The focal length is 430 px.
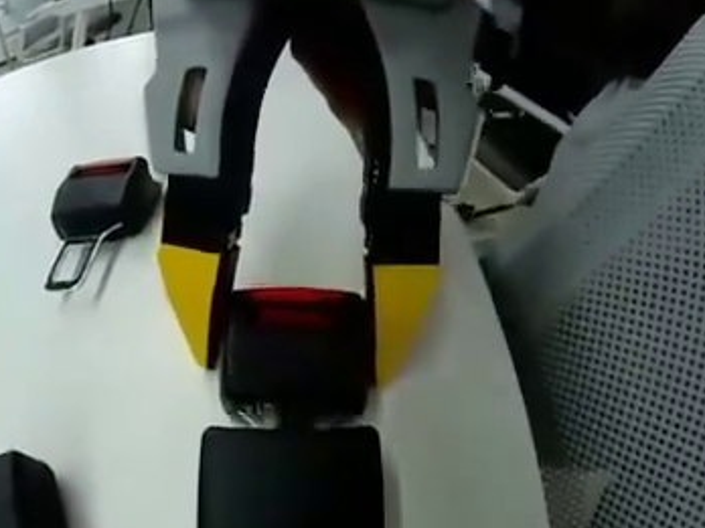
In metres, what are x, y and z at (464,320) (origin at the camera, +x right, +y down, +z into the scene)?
(0.049, 0.023, 0.183)

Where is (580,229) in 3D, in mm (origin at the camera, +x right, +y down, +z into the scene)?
(101, -21, 173)

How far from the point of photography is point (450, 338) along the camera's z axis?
0.175 m

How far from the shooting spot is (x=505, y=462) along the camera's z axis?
142mm

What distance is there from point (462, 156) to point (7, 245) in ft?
0.756

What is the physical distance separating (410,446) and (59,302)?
164 mm

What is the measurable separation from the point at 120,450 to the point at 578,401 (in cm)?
18.6

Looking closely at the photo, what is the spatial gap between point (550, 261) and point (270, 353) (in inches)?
5.24

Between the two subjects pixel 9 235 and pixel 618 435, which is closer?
pixel 618 435

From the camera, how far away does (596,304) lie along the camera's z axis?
162 mm

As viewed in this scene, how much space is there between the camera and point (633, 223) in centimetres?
14.9

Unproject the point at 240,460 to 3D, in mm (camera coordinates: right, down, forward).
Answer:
(-29, 50, 99)

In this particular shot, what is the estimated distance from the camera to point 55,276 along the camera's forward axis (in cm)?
17.2

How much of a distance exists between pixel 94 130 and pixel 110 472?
0.257 metres

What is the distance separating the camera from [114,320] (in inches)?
6.28

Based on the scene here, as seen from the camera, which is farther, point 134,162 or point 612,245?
point 134,162

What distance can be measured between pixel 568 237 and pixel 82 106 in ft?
1.205

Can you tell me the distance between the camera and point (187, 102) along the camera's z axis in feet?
0.403

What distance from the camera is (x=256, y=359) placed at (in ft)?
0.448

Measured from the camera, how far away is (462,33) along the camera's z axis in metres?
0.115

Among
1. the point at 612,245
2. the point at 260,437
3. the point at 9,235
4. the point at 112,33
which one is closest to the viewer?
the point at 260,437

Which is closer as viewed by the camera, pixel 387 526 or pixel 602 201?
pixel 387 526

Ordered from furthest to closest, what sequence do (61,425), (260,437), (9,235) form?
(9,235) → (61,425) → (260,437)
